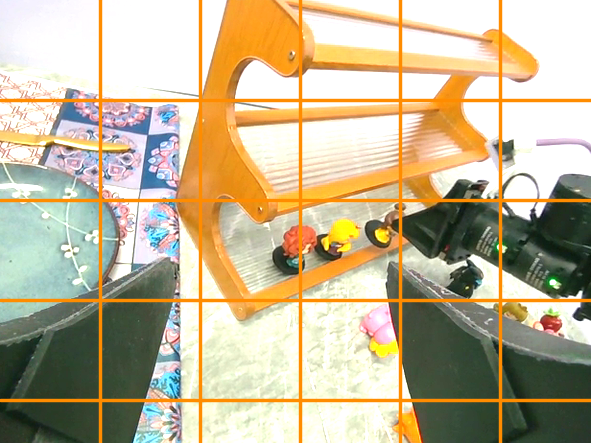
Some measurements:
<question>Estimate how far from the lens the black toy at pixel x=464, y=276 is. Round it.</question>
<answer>The black toy at pixel x=464, y=276 sits about 60 cm away.</answer>
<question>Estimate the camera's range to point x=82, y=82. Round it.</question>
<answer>It's 59 cm away.</answer>
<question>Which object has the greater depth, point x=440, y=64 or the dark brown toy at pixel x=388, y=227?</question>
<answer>The farther one is the dark brown toy at pixel x=388, y=227.</answer>
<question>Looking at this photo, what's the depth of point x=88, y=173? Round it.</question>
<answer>Close to 49 cm.</answer>
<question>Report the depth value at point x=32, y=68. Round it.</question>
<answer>Roughly 57 cm.</answer>
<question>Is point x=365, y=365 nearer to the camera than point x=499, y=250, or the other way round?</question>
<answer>Point x=499, y=250.</answer>
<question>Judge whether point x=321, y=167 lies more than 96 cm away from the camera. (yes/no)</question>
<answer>No.</answer>
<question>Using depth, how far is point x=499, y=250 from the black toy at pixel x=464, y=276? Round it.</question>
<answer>~22 cm</answer>
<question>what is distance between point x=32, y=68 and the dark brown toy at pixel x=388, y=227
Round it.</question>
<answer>Estimated: 58 cm.</answer>
